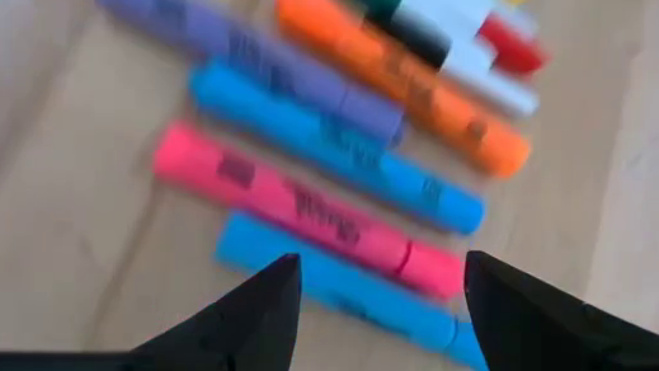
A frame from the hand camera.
(1) What is the Euclidean distance between the surface at x=290, y=239 and the blue marker at x=338, y=286?
Solution: 0.02 meters.
(2) What's the camera depth reading for the surface at x=290, y=239?
Solution: 0.14 meters.
(3) Give the 3D distance separating the surface at x=337, y=130 and the surface at x=459, y=186.
Solution: 0.06 meters.
(4) Please report the distance between the lens and the blue marker at x=338, y=286.
Solution: 0.14 meters.
(5) Guess how far the surface at x=290, y=73 is from the lens.
Solution: 0.15 meters.
(6) Tell me the distance from the camera to the surface at x=337, y=130.
Solution: 0.15 meters.
